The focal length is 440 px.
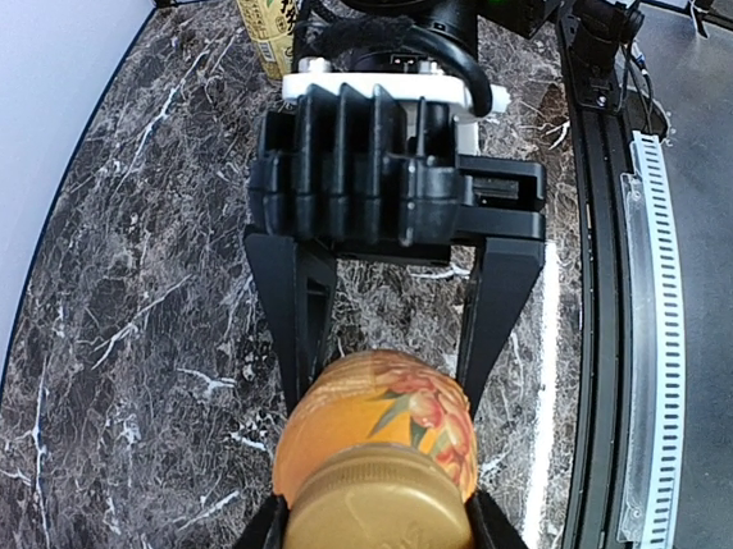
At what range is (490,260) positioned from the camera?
0.13 meters

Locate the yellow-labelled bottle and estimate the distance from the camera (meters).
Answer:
(267, 10), 0.425 meters

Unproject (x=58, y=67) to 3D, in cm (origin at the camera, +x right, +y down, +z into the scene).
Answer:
(-47.8, -32.4, 51.4)

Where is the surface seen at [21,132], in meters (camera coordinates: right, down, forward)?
(-0.495, -0.205, 0.473)

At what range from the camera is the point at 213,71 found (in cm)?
58.1

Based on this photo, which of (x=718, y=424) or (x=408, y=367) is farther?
(x=718, y=424)

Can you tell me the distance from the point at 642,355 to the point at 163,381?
1.658 ft

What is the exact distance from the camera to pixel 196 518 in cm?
37.9

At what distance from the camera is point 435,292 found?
0.43m

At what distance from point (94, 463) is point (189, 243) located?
285mm

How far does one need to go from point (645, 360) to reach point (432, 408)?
385 millimetres

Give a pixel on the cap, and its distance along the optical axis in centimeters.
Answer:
(377, 524), 7.4 centimeters

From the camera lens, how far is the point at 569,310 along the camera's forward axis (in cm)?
41.1

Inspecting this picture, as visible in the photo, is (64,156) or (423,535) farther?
(64,156)

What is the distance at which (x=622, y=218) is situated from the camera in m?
0.44

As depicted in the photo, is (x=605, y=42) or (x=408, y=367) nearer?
(x=408, y=367)

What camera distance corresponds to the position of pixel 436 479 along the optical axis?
82 mm

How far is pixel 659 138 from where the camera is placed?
1.530ft

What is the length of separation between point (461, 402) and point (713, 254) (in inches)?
18.85
